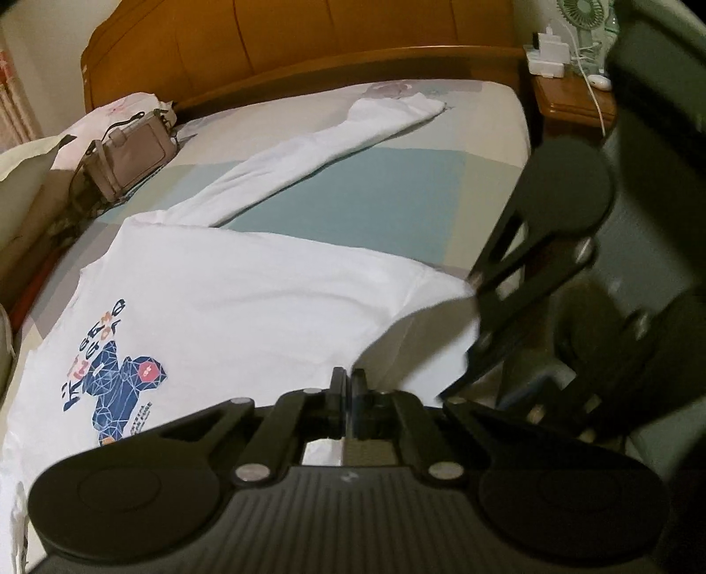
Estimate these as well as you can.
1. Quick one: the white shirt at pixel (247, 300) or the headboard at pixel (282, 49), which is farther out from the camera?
headboard
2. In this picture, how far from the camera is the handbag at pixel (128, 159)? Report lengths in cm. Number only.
55.4
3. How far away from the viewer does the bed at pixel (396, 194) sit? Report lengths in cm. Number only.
30.8
